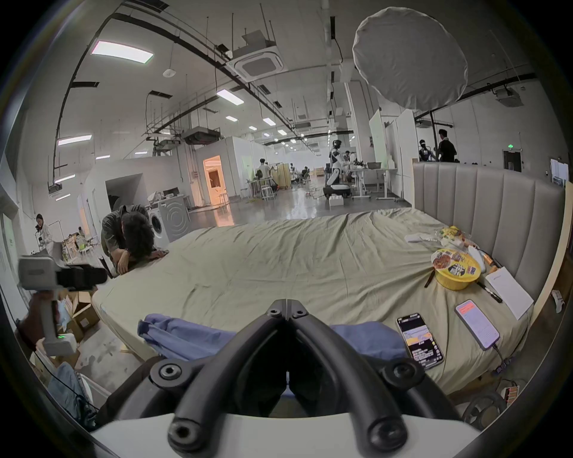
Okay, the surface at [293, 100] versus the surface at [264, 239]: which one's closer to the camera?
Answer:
the surface at [264, 239]
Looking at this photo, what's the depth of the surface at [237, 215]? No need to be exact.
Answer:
4.4 meters
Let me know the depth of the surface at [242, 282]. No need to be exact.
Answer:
0.6 meters
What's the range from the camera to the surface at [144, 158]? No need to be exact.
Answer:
5.0 meters
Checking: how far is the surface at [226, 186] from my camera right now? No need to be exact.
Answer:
7.2 meters
